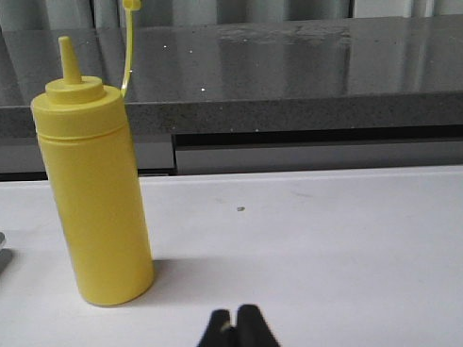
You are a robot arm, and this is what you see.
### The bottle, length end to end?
At full length, the bottle measures close to 201 millimetres.

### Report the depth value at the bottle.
The distance between the lens and the bottle is 298 millimetres.

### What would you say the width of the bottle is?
The physical width of the bottle comes out to 61 millimetres.

